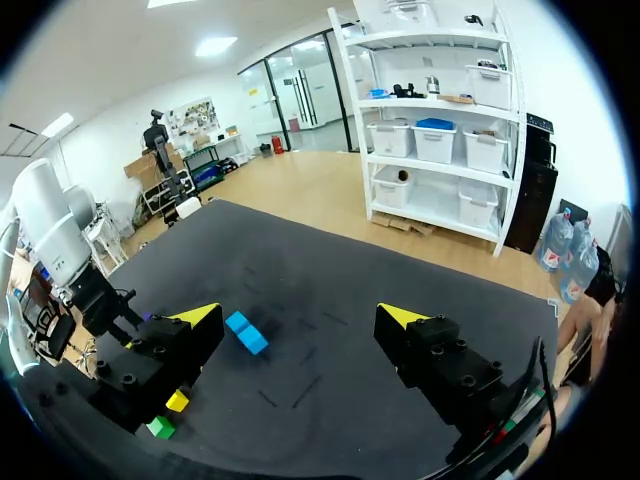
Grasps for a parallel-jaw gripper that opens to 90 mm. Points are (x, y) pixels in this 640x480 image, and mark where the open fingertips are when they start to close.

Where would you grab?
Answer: [[237, 345], [260, 325]]

